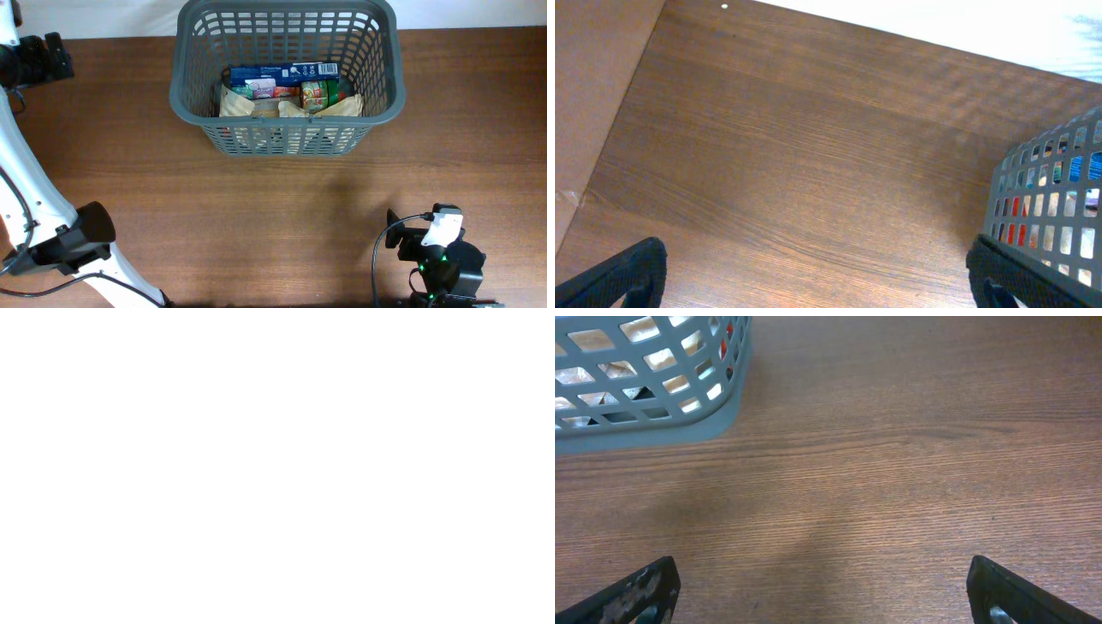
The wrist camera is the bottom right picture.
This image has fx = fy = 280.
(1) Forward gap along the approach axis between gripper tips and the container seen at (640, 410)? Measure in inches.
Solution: Approx. 6.5 in
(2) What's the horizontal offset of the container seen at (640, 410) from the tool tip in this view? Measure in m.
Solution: Left 0.163 m
